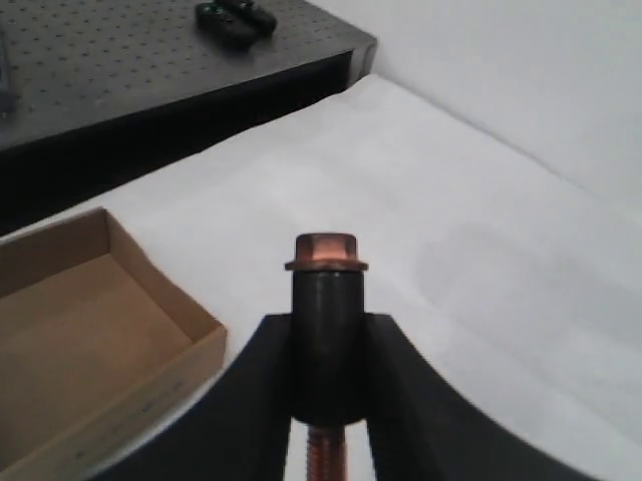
Which would the camera see as farther away: the spot at (367, 453) or the black sleeve at (327, 347)?
The spot at (367, 453) is farther.
From the camera's point of view, is the spot at (369, 307) or the copper bolt at (327, 251) farther away?
The spot at (369, 307) is more distant.
How far back from the lens is the spot at (313, 187)?
Depth: 55.5 cm.
Tell me the distance between the camera and the spot at (202, 385).
It's roughly 35.0 cm from the lens.
